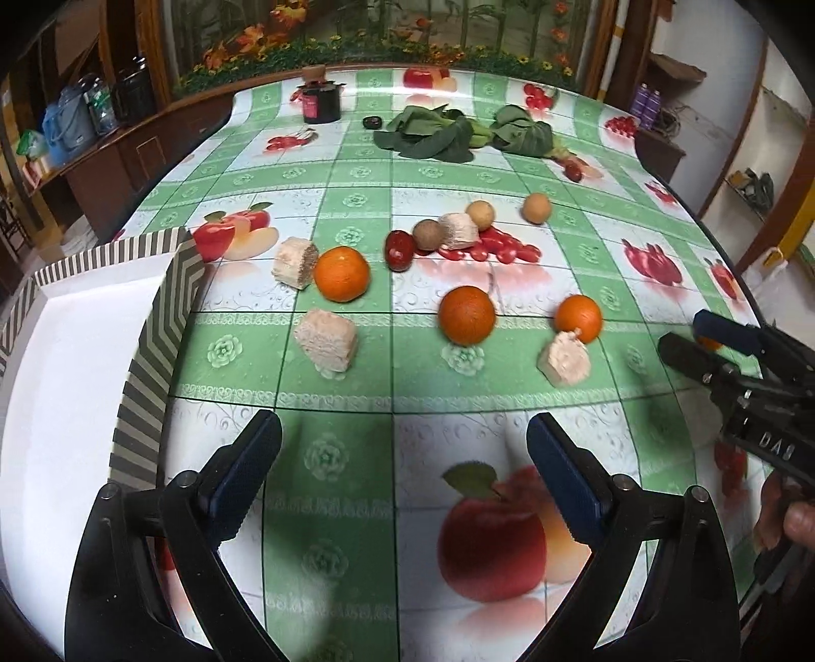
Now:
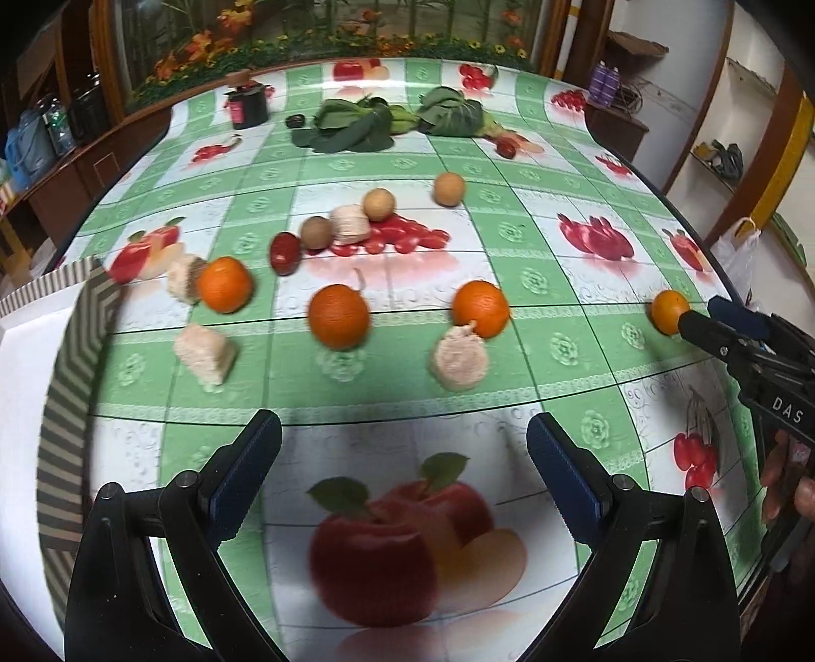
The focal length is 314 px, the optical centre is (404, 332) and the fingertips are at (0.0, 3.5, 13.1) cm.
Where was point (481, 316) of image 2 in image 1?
[585, 326]
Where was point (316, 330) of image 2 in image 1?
[446, 326]
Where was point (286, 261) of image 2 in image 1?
[403, 258]
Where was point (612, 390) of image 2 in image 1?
[671, 397]
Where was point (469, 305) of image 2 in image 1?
[574, 315]
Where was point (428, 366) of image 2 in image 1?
[538, 365]
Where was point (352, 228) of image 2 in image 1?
[464, 235]
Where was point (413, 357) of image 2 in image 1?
[524, 357]
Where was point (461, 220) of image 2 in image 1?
[548, 238]
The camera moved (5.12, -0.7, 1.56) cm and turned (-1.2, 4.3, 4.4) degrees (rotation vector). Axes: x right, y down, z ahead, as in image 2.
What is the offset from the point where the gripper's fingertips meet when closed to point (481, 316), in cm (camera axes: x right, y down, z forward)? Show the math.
In image 1: (585, 326)
Lens distortion: too large to triangulate
Depth: about 14.6 cm
Right of the camera = (x - centre x) * depth / focal length = (481 - 404) * 14.6 / 314 = 3.6 cm
Down from the camera = (y - centre y) * depth / focal length = (316 - 332) * 14.6 / 314 = -0.7 cm
From the fingertips = (right, down, depth) - fingertips = (3.6, -0.7, 14.6) - (0.0, 3.5, 13.1) = (3.6, -4.2, 1.5) cm
Would closing now pinch that exact spot? no
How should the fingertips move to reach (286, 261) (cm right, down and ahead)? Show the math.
In image 1: (403, 258)
Lens distortion: too large to triangulate
Depth: about 17.3 cm
Right of the camera: about -7.0 cm
Down from the camera: about -4.2 cm
From the fingertips = (right, down, depth) - fingertips = (-7.0, -4.2, 17.3) - (0.0, 3.5, 13.1) = (-7.0, -7.7, 4.2) cm
Would closing now pinch that exact spot? no
